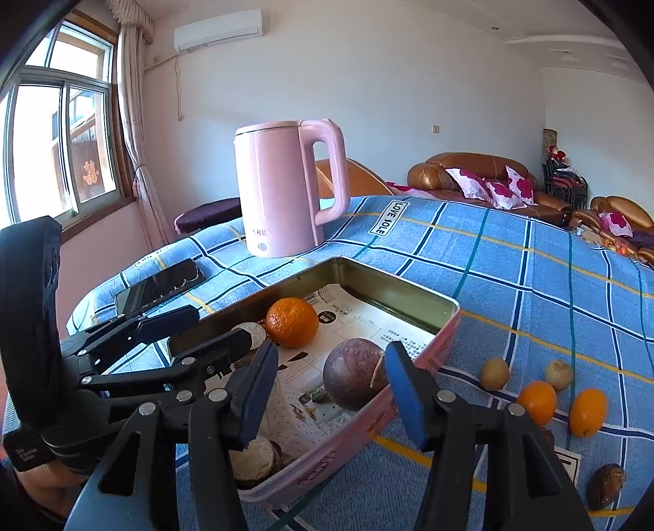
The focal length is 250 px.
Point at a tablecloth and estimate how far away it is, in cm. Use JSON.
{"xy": [510, 261], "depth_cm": 27.4}
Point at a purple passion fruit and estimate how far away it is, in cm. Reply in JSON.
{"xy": [354, 374], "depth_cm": 13.7}
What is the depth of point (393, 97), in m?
1.926
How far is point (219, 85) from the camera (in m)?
1.536
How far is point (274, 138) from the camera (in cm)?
31.2
